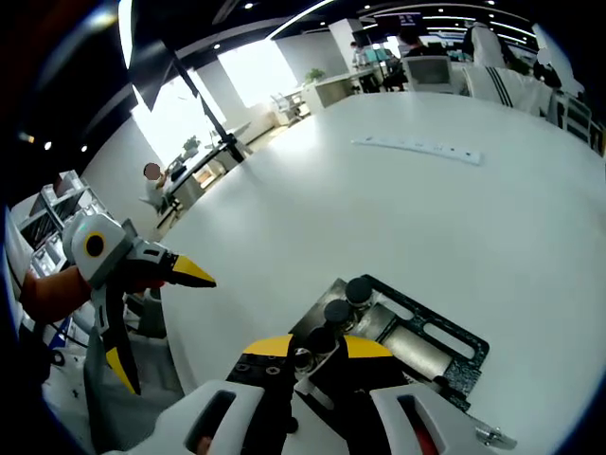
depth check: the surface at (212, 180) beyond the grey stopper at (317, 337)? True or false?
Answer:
True.
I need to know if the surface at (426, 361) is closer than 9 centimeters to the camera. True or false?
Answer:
False.
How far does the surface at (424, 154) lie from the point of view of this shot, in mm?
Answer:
About 314 millimeters.
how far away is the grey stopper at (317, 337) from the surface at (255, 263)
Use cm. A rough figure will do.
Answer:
About 19 centimeters.
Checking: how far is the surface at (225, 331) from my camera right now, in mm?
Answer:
About 233 millimeters.
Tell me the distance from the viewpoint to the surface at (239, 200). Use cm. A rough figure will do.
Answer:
About 47 centimeters.
